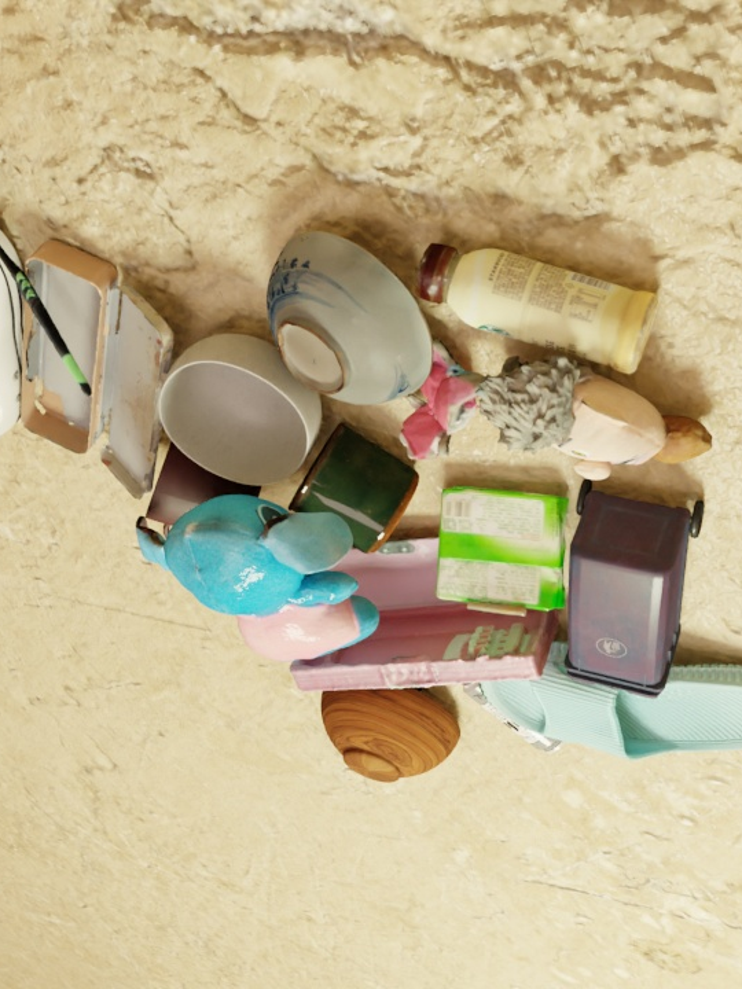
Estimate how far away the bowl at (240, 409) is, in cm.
103.4
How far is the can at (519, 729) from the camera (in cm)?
118.5
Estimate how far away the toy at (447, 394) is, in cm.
97.2
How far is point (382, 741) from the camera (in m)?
1.232
